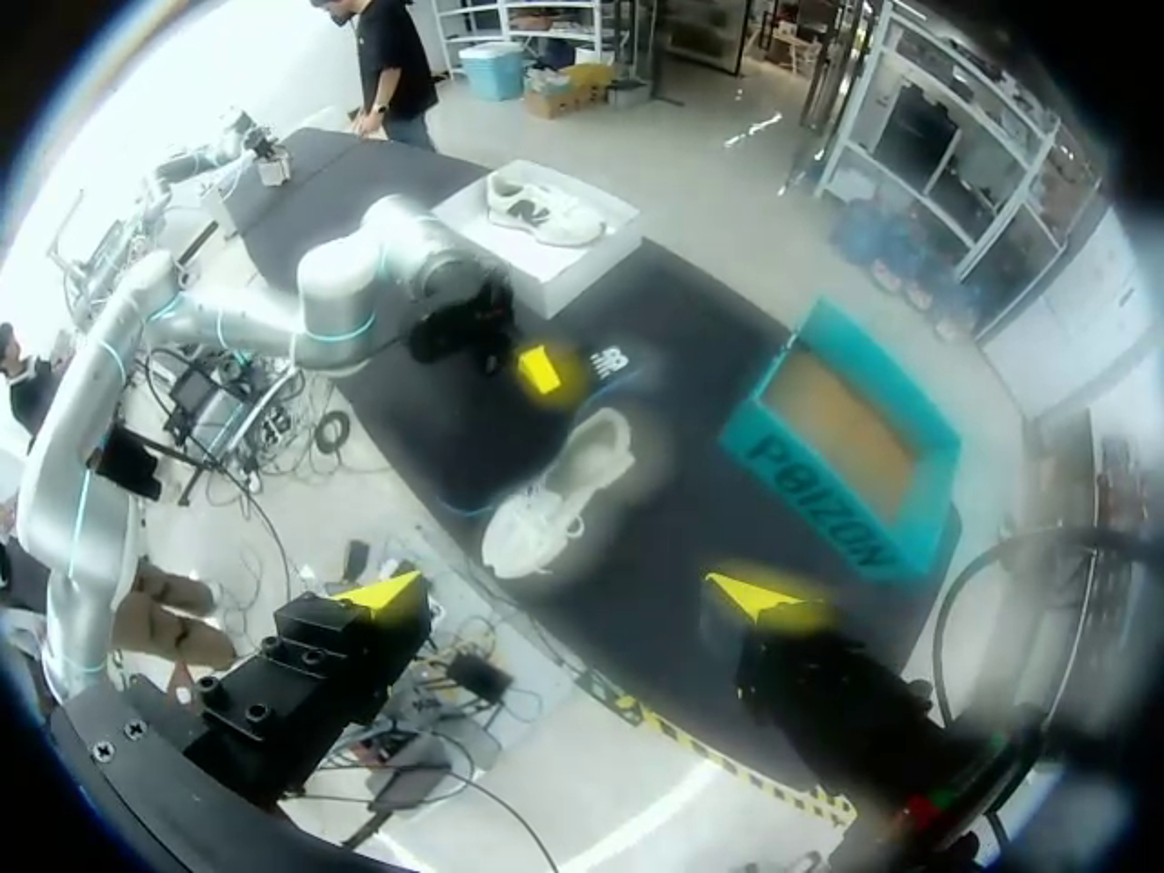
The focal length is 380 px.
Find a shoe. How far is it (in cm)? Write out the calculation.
Location: (531, 528)
Opposite edges: (491, 570), (630, 431)
Apparent span = √((630 − 491)² + (570 − 431)²) = 197 px
True span ≈ 27.6 cm
Distance from the camera = focal length × true span / apparent span = 380 × 27.6 / 197 = 53.2 cm
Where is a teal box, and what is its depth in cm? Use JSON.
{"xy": [886, 550], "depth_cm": 41.0}
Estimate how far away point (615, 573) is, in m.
0.549
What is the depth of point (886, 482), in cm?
55.2
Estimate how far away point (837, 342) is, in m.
0.561
